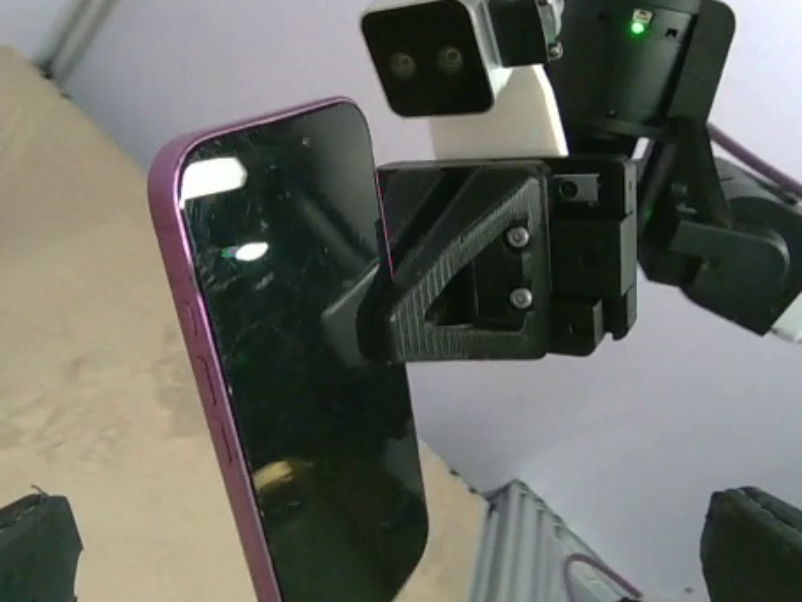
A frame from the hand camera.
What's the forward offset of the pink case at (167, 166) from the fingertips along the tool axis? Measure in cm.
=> 5.4 cm
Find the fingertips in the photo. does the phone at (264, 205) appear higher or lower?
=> higher
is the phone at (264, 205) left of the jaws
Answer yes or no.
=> yes
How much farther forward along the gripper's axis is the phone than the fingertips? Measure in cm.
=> 6.9 cm
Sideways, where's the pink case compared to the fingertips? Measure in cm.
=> left 4.1 cm
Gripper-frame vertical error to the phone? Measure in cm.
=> up 2.4 cm
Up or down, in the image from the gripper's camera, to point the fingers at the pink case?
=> up
